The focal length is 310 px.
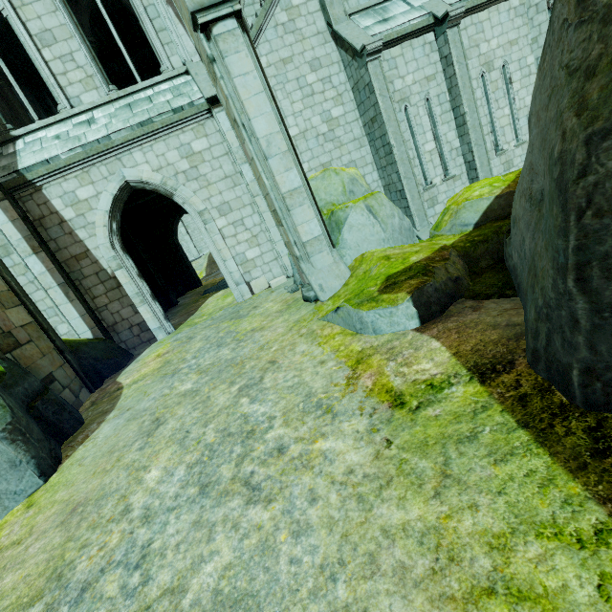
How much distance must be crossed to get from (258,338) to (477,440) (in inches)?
183

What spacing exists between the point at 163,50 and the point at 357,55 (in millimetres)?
6108

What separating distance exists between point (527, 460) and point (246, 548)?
2.09 m

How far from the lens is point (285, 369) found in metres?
4.63

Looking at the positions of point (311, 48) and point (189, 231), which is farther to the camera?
point (189, 231)

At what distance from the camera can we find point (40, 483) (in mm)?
4500

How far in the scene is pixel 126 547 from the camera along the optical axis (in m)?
2.78

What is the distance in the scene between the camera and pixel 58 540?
10.7 feet

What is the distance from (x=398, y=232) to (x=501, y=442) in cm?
624

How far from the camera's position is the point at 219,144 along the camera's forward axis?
31.6ft

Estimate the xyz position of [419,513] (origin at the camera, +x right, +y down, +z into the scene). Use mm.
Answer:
(745, 1367, 2012)

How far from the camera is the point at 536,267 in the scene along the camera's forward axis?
2.89m

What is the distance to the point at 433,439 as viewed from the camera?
247 cm

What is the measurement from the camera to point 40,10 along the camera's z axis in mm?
8523

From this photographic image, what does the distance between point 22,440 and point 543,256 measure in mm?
6849

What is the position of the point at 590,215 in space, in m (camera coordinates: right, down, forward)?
(1.71, -0.54, 1.84)

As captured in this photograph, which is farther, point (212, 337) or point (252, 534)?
point (212, 337)

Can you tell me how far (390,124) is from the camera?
415 inches

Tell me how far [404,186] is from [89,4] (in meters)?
13.1

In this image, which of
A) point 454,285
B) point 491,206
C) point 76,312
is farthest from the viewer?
point 76,312

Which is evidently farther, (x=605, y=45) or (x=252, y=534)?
(x=252, y=534)

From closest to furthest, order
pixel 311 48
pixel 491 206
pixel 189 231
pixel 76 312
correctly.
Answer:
pixel 491 206, pixel 76 312, pixel 311 48, pixel 189 231

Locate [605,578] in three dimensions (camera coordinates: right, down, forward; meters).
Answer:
(1.40, 1.27, 1.42)
